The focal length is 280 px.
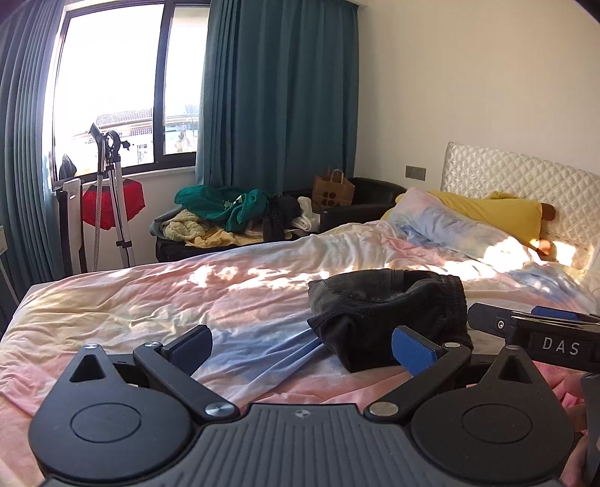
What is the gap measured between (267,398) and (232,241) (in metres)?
1.232

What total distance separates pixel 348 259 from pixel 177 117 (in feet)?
5.452

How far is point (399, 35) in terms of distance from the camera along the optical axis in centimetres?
151.9

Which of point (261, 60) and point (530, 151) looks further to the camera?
point (261, 60)

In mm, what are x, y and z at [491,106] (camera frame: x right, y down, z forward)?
(1047, -867, 1146)

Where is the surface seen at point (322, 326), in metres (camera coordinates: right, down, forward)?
(0.028, 0.107, 0.456)

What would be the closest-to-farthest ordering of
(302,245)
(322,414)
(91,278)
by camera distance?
(322,414)
(91,278)
(302,245)

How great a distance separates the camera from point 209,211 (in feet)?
5.374

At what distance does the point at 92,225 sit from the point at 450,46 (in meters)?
2.393

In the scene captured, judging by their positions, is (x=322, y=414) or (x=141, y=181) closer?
(x=322, y=414)

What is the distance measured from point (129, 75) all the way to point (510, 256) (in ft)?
8.105

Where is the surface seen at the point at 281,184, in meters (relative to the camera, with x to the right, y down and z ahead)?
(-0.175, -0.560, 2.017)

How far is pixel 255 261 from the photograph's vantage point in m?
0.837

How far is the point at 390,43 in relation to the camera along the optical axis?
5.284 ft

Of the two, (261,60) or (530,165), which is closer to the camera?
(530,165)

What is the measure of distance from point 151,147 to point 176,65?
645 mm

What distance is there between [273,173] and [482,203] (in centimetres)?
141.7

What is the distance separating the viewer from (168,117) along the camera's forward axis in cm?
165.8

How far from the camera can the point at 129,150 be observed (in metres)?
1.618

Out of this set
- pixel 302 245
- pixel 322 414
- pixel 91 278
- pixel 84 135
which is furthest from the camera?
pixel 84 135

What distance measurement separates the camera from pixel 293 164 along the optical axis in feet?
6.736

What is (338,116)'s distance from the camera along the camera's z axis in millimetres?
2094

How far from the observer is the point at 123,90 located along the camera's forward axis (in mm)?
1420
